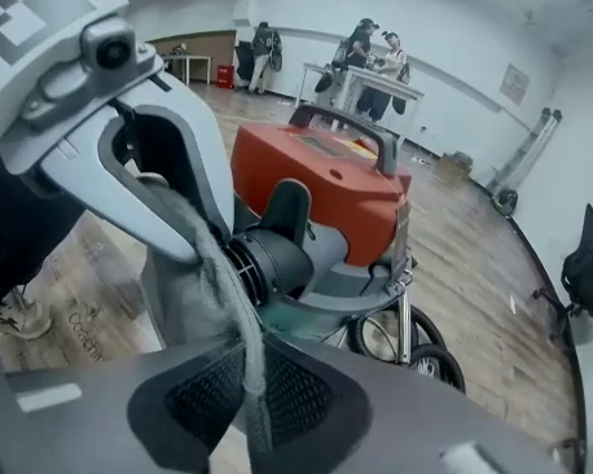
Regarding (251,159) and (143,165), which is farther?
(251,159)

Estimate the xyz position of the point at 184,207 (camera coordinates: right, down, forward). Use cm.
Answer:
(-6.3, -1.7, 9.9)

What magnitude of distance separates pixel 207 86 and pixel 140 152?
195.21 inches

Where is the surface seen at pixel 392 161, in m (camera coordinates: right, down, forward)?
(0.097, -0.073, 0.183)

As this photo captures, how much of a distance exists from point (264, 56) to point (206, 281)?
13.960ft

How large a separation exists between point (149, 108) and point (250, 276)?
12.1cm

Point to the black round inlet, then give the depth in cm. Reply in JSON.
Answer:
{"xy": [271, 260], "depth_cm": 13.1}

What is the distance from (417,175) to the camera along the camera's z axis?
6.210 feet

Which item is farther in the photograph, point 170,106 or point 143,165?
point 143,165

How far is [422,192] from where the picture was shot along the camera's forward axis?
1.57 meters

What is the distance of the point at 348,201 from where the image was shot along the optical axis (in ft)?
0.50

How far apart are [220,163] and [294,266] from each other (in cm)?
8.6

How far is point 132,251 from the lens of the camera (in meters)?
0.47

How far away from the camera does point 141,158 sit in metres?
0.11

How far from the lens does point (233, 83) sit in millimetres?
3442

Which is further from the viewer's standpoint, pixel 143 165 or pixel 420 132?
pixel 420 132

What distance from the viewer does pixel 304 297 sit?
0.640ft

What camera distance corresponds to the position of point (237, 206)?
0.19 metres
